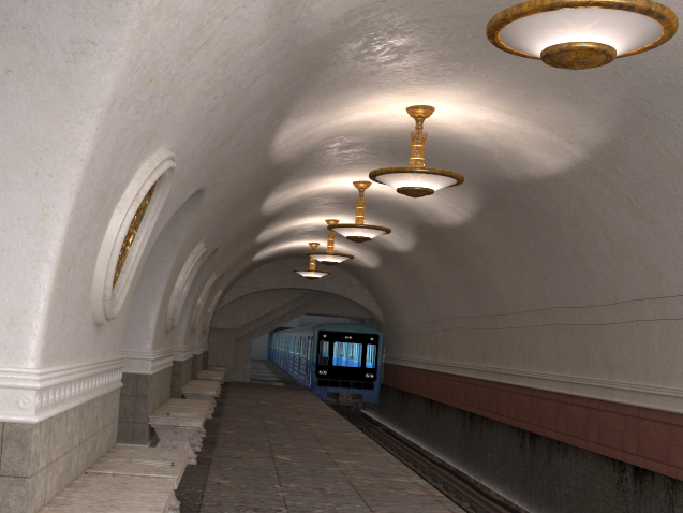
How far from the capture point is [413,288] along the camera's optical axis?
22846 mm

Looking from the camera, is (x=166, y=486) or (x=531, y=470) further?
(x=531, y=470)

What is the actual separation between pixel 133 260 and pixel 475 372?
1283 cm

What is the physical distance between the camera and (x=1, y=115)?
4227 millimetres

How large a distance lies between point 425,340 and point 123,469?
17.7 metres

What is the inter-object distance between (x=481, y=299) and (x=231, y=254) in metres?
4.88

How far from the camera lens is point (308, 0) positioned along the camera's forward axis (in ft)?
19.4

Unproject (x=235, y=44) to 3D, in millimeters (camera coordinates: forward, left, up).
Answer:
(5706, 637, 1266)

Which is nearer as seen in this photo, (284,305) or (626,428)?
(626,428)

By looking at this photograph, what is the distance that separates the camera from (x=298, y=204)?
16.7 meters

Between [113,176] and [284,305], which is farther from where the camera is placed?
[284,305]

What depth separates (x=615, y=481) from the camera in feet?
38.9

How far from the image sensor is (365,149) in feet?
40.9

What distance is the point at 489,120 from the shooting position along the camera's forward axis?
10345 millimetres

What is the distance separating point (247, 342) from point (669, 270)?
73.8ft

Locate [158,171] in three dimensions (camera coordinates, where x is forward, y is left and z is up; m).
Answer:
(5.90, 1.15, 0.53)

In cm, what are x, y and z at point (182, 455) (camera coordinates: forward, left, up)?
(726, 123, -154)

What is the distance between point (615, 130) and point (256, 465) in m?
5.29

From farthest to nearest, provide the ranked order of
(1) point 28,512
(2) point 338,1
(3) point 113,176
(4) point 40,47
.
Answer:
(2) point 338,1 > (3) point 113,176 > (1) point 28,512 > (4) point 40,47

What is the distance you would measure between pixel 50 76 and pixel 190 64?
125 cm

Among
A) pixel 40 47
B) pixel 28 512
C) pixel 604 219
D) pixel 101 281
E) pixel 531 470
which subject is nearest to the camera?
pixel 40 47

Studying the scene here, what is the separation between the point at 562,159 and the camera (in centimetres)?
1044

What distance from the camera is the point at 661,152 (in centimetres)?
876
